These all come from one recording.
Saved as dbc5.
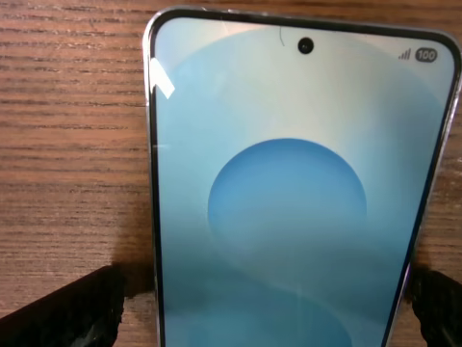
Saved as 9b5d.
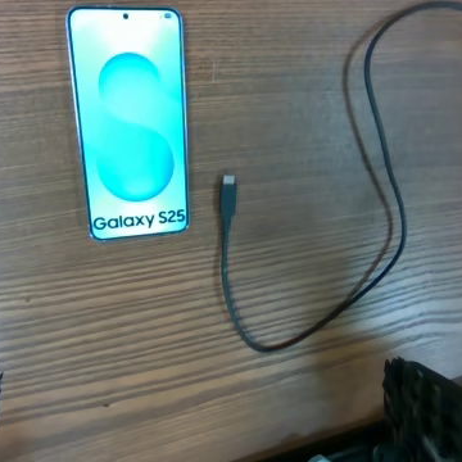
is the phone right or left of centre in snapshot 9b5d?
left

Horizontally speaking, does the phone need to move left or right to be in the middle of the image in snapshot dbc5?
left

